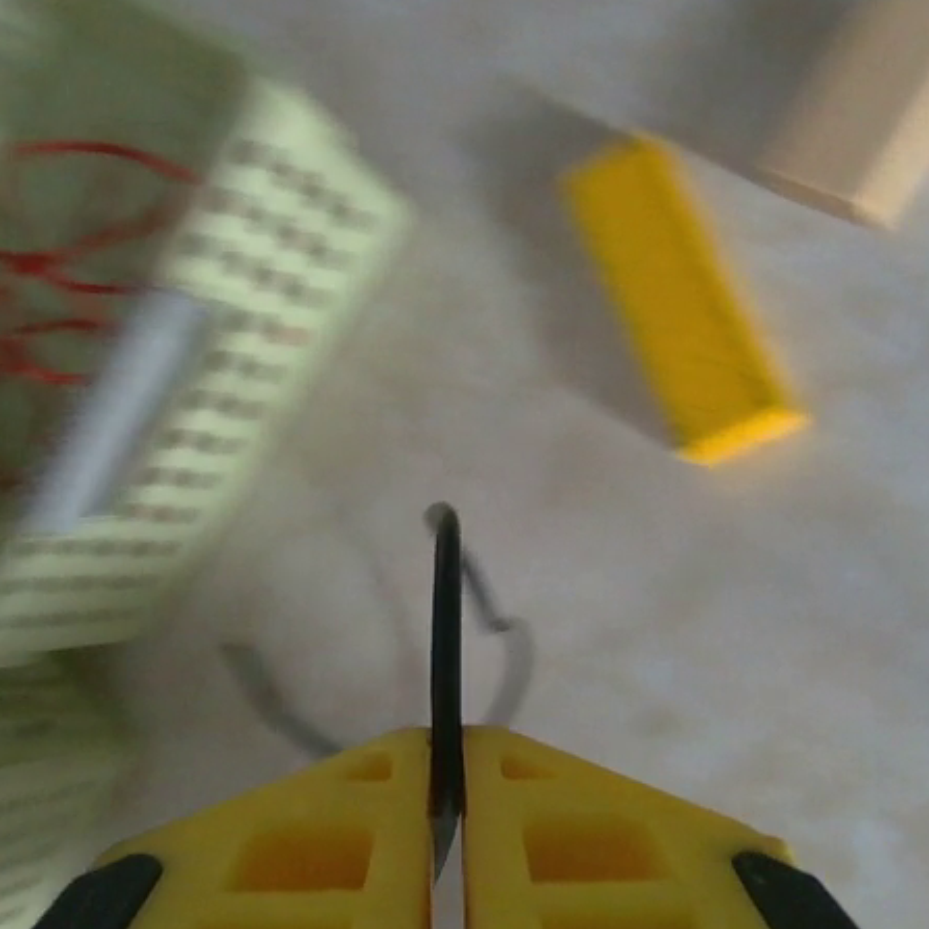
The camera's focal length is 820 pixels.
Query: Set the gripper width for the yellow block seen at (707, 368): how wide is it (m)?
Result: 0.028 m.
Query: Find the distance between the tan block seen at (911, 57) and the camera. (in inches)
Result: 7.9 in.
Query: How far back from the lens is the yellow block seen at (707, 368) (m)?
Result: 0.211 m.
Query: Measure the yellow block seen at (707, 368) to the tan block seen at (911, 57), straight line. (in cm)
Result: 9.0 cm.
